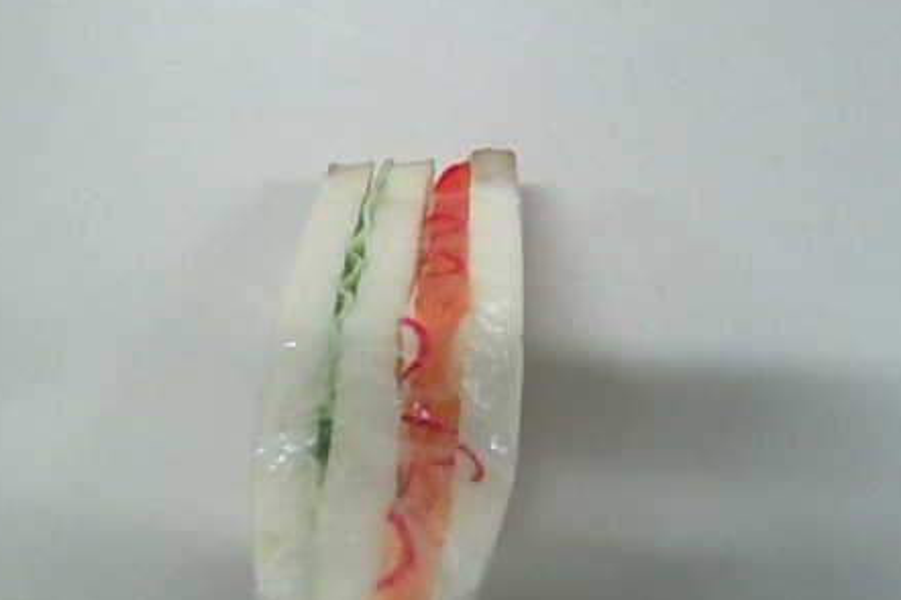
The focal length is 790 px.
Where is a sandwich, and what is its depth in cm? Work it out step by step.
Pixel: (392, 454)
Edge pixels: (256, 452), (514, 471)
Size in pixels = √((514 - 256)² + (471 - 452)²) = 259 px
Real size ≈ 4.6 cm
Depth = focal length · real size / size in pixels = 790 · 4.6 / 259 = 14.0 cm
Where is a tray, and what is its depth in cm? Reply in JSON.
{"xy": [793, 168], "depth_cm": 21.7}
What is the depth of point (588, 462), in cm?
23.7
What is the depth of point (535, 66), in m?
0.216
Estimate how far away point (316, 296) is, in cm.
15.8
